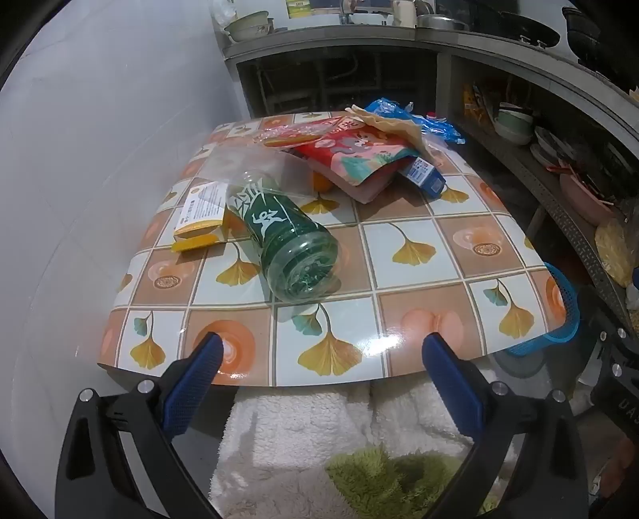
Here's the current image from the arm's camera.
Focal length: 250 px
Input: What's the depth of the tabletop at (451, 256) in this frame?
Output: 24.0 centimetres
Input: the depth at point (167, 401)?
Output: 5.7 centimetres
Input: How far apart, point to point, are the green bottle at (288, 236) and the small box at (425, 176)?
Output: 19.4 centimetres
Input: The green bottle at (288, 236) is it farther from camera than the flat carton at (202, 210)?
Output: no
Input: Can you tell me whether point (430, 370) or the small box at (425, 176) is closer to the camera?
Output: point (430, 370)
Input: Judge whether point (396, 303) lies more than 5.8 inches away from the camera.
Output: yes
